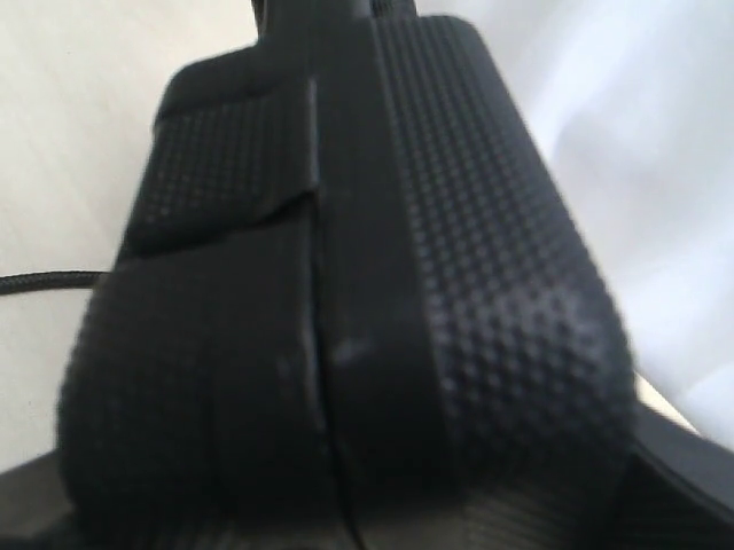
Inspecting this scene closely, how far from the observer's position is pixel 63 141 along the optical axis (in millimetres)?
313

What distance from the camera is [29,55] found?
13.95 inches

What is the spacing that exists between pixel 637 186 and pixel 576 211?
49 millimetres

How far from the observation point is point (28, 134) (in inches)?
11.96

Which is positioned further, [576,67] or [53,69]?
[576,67]

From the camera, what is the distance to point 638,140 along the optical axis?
405 mm

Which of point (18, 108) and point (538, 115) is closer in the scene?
point (18, 108)

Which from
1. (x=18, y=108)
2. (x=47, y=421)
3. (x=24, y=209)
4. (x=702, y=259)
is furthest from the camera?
(x=702, y=259)

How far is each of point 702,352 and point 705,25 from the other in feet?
0.743

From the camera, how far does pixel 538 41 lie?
1.408 ft

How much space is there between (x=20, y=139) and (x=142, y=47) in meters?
0.158

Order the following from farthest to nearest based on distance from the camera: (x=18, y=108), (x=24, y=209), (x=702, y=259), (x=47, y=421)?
(x=702, y=259)
(x=18, y=108)
(x=24, y=209)
(x=47, y=421)

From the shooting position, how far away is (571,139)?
435 mm

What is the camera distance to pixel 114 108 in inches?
14.02

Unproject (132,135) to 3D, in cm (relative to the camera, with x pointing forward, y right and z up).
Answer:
(34.4, -14.1, 7.1)

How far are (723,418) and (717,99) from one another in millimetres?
233

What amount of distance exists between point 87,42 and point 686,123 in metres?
0.411

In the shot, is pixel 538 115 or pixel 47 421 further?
pixel 538 115

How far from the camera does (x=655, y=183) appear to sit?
15.95 inches

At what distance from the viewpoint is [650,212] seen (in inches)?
16.26

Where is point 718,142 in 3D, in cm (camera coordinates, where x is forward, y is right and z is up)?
(37.2, 23.0, 7.2)

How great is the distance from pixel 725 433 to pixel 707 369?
0.052m

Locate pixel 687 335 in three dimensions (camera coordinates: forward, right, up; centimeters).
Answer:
(42.1, 23.7, -6.1)
